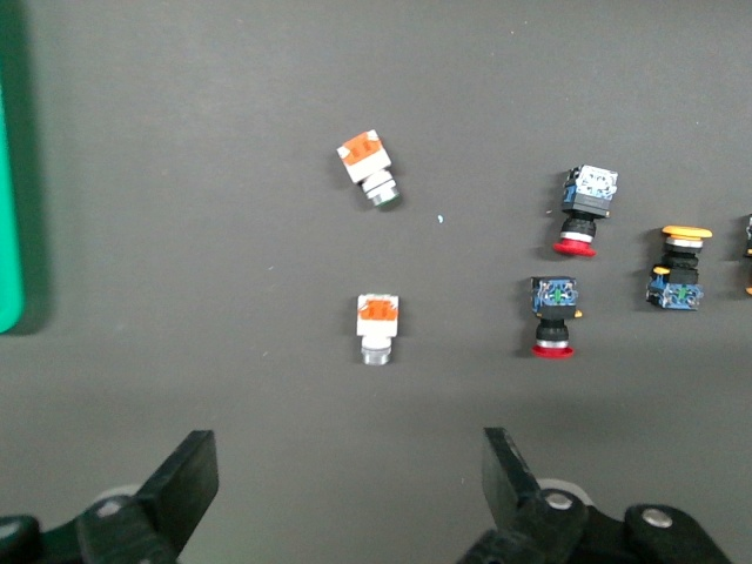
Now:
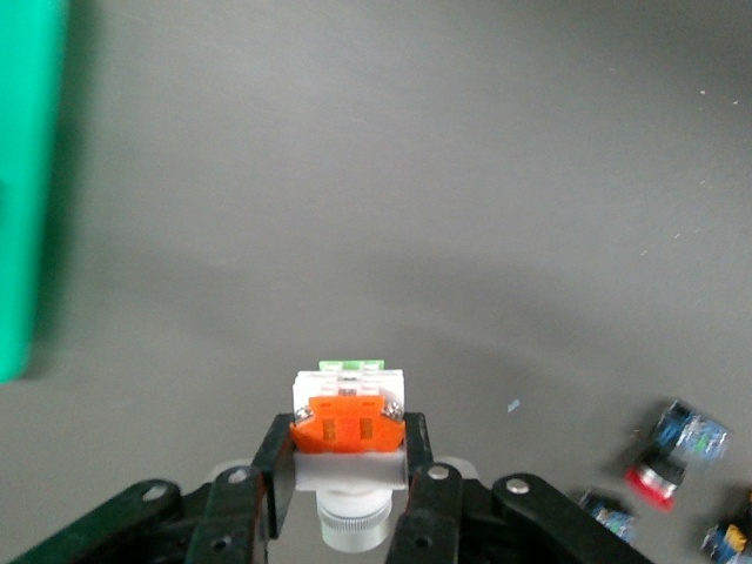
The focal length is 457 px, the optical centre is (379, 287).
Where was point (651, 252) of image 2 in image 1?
[497, 49]
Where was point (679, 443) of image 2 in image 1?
[577, 193]
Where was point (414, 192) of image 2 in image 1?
[297, 61]
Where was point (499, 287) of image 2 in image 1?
[390, 117]
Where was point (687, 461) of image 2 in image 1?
[591, 207]
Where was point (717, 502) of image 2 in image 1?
[642, 253]
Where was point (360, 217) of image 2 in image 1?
[262, 95]
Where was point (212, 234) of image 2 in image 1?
[150, 148]
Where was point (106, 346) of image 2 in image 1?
[88, 277]
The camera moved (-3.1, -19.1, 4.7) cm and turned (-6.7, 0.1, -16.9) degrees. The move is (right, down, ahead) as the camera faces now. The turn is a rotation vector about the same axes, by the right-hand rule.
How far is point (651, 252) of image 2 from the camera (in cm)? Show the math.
Match in image 1: (497, 49)
Lens distortion: small
Corrected for the turn = (497, 49) rotated by (6.7, -0.1, 16.9) degrees = (580, 26)
Shift in y = 26 - 252 = -226 px
Pixels from centre = 26 - 287 = -261 px
Depth = (focal length × move down - pixels from centre × move ahead) / shift = (457 × (-19.1) - (-261) × 4.7) / (-226) = (-8728.7 - (-1226.7)) / (-226) = -7502 / (-226) = 33.2 cm
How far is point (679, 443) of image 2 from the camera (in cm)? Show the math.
Match in image 1: (577, 193)
Lens distortion: small
Corrected for the turn = (577, 193) rotated by (6.7, -0.1, 16.9) degrees = (608, 201)
Shift in y = 201 - 443 = -242 px
Pixels from centre = 201 - 287 = -86 px
Depth = (focal length × move down - pixels from centre × move ahead) / shift = (457 × (-19.1) - (-86) × 4.7) / (-242) = (-8728.7 - (-404.2)) / (-242) = -8324.5 / (-242) = 34.4 cm
